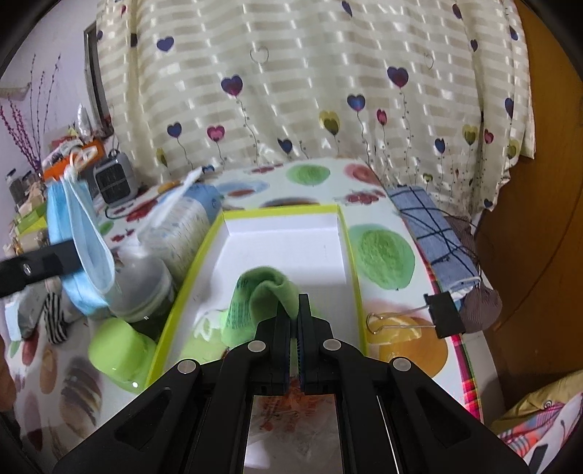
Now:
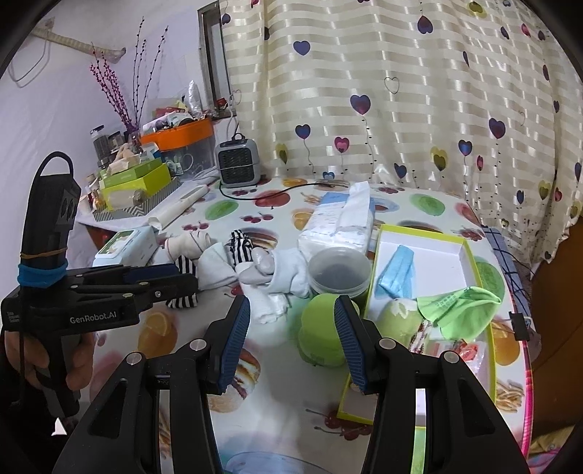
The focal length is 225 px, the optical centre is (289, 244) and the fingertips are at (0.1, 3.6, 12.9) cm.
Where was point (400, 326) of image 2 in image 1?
[203, 353]
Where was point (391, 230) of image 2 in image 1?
[238, 217]
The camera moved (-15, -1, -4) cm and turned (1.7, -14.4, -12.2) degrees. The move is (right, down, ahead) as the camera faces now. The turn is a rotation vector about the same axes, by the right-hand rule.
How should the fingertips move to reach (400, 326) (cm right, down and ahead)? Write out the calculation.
Match in image 1: (203, 353)
Lens distortion: too large to triangulate
Estimated depth ≈ 18.9 cm
Right of the camera ≈ 10.7 cm
Down from the camera ≈ 8.0 cm
Offset = (right, down, depth) - fingertips = (10.7, 8.0, 18.9) - (0.1, 3.6, 12.9) = (10.6, 4.4, 6.0) cm
Between the fingers? no
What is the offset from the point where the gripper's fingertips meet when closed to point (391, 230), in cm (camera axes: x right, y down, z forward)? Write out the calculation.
Match in image 1: (238, 217)
Lens distortion: too large to triangulate
Estimated depth ≈ 33.0 cm
Right of the camera ≈ 16.1 cm
Down from the camera ≈ -2.2 cm
Offset = (right, down, depth) - fingertips = (16.1, -2.2, 33.0) - (0.1, 3.6, 12.9) = (16.0, -5.8, 20.1) cm
Between the fingers? no
